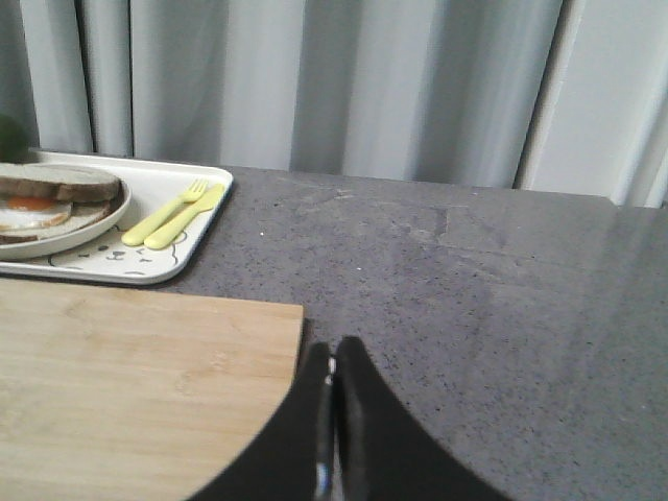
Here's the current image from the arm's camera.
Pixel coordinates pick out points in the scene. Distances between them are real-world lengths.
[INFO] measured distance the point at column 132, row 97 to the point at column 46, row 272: 33.8 centimeters
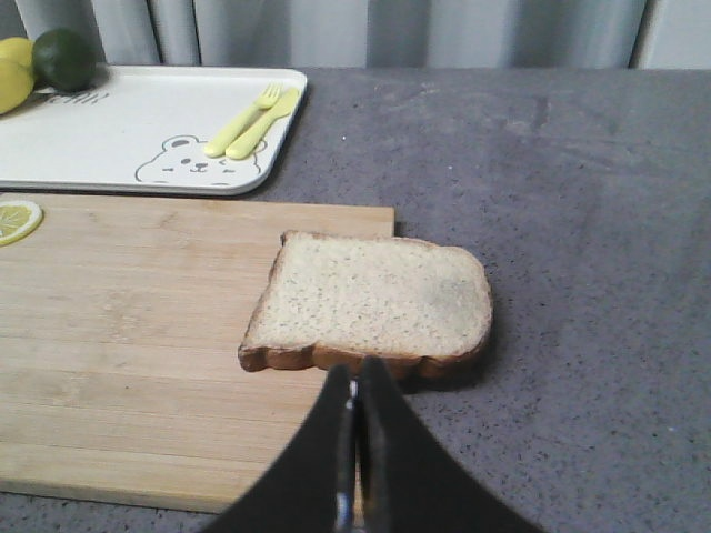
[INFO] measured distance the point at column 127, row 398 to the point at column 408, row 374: 15.0 centimeters
